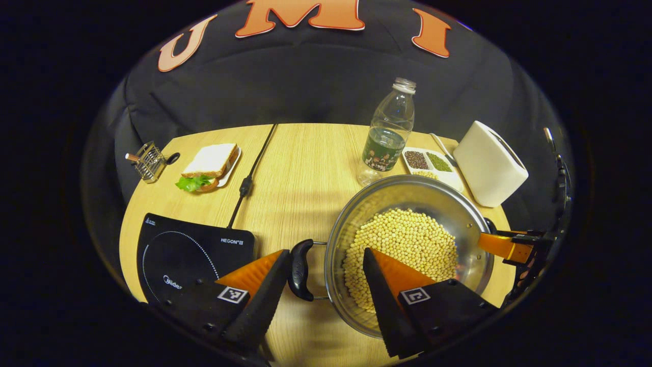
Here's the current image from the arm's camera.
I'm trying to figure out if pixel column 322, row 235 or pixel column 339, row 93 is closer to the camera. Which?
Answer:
pixel column 322, row 235
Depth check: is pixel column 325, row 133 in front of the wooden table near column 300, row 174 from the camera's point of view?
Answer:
nope
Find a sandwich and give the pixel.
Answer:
column 210, row 165
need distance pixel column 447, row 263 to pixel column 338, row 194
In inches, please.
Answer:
~9.8 inches
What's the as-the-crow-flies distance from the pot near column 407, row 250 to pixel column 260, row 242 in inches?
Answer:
~9.0 inches
